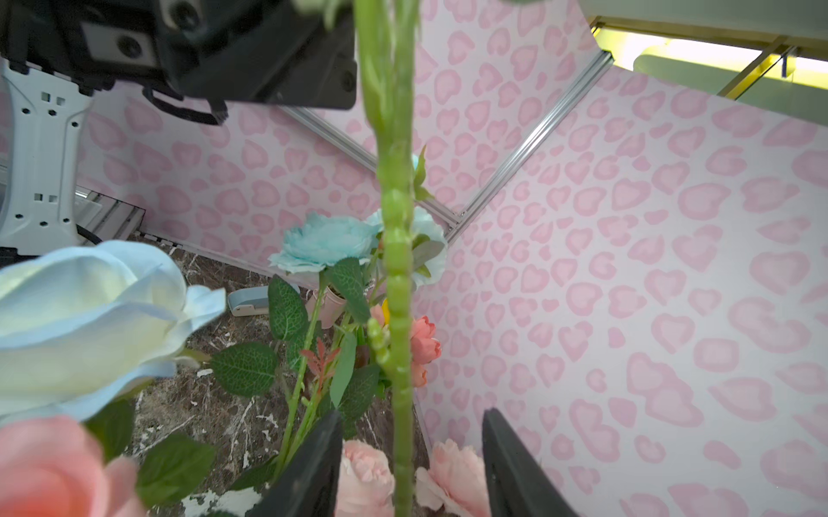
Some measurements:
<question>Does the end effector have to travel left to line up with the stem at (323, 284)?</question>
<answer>yes</answer>
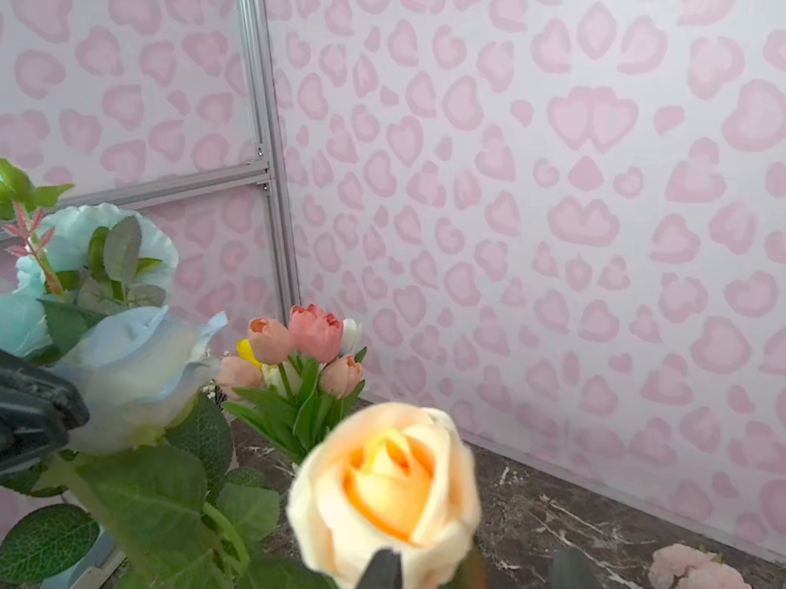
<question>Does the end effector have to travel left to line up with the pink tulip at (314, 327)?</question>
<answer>yes</answer>
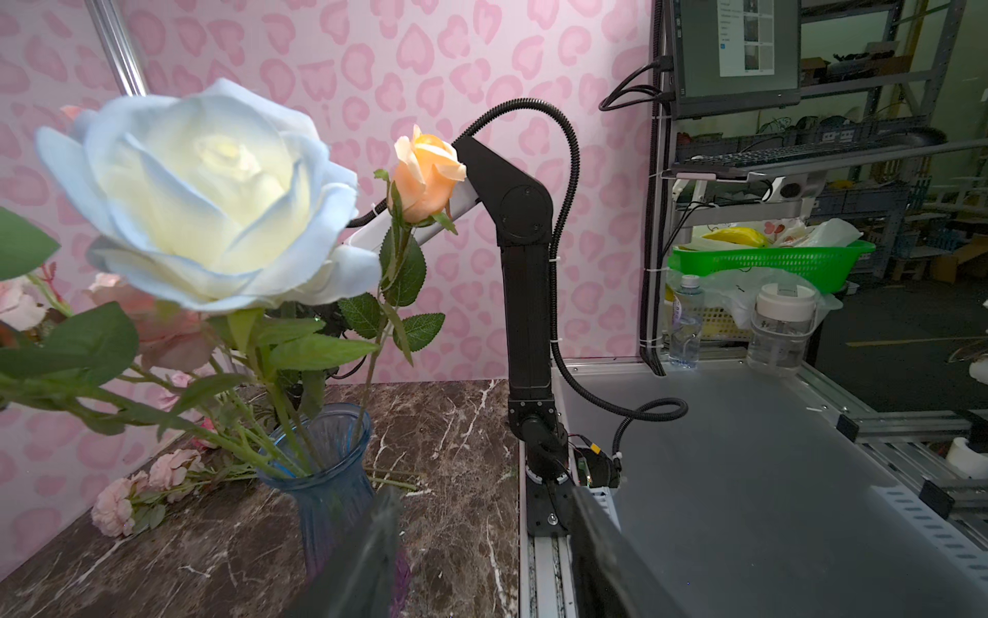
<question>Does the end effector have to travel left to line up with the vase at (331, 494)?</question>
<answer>yes</answer>
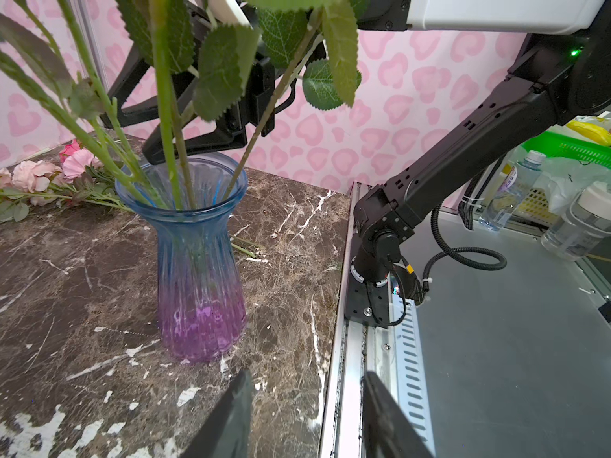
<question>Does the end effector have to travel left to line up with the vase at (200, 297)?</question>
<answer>yes</answer>
